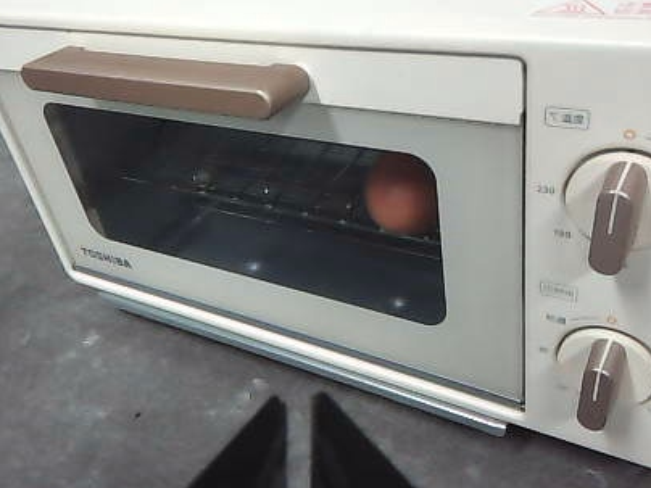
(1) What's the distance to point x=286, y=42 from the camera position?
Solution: Judging by eye, point x=286, y=42 is 10.6 inches from the camera.
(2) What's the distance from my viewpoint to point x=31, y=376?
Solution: The range from the camera to point x=31, y=376 is 17.2 inches.
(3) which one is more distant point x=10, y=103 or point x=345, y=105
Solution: Between point x=10, y=103 and point x=345, y=105, the one lying at greater depth is point x=10, y=103.
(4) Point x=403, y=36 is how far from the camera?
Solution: From the lens, point x=403, y=36 is about 9.6 inches away.
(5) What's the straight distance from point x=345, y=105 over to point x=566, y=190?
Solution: The distance of point x=345, y=105 from point x=566, y=190 is about 3.3 inches.
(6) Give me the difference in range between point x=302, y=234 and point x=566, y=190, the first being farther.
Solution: The camera's distance to point x=302, y=234 is greater than its distance to point x=566, y=190 by 9.1 inches.
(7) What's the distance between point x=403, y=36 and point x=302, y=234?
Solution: The straight-line distance between point x=403, y=36 and point x=302, y=234 is 9.6 inches.
